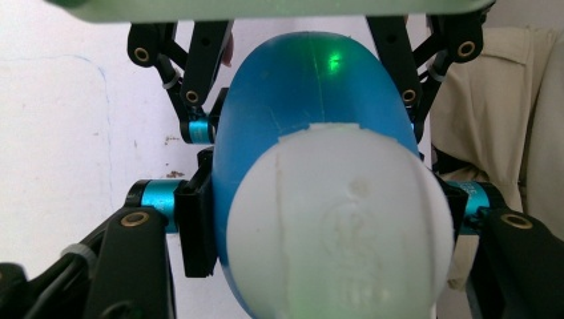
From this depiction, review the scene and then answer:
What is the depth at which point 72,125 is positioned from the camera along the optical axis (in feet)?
0.904

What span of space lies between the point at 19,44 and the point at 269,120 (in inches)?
13.21

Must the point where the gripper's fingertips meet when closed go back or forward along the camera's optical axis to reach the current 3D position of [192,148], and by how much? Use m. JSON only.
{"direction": "forward", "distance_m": 0.161}

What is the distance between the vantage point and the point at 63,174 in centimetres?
27.7

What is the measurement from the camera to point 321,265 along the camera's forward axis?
0.054 metres

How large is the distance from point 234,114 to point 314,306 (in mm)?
54

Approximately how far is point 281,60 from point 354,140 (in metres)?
0.035

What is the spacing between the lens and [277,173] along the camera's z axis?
6.2 cm

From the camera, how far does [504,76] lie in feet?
1.295

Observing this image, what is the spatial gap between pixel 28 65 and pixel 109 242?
1.035ft

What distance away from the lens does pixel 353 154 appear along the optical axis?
0.063 m

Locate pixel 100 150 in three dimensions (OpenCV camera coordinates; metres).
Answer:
(-0.174, -0.009, 0.275)

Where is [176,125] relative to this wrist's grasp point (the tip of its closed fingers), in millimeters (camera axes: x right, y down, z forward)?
(-110, -40, 160)

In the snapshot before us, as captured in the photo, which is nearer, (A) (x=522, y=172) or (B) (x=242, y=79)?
(B) (x=242, y=79)

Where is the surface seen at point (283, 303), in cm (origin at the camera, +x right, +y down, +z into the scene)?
(0.0, 2.8, 5.5)

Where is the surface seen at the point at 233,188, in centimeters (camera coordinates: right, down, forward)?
(-1.4, 0.8, 8.0)

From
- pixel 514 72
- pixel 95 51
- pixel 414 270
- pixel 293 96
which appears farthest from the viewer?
pixel 514 72

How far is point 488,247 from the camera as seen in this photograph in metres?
0.067

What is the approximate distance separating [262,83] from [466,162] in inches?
19.52

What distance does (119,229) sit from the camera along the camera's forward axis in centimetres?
6.8

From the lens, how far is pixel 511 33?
1.361 ft

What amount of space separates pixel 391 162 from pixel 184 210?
57mm

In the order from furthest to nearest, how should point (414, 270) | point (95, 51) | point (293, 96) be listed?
point (95, 51)
point (293, 96)
point (414, 270)

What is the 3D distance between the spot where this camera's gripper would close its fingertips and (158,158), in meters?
0.205

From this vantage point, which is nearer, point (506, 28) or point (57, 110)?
point (57, 110)

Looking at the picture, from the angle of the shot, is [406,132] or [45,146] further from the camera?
[45,146]

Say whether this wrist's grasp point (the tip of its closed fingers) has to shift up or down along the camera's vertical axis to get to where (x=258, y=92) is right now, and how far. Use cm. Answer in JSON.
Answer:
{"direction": "up", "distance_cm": 2.7}
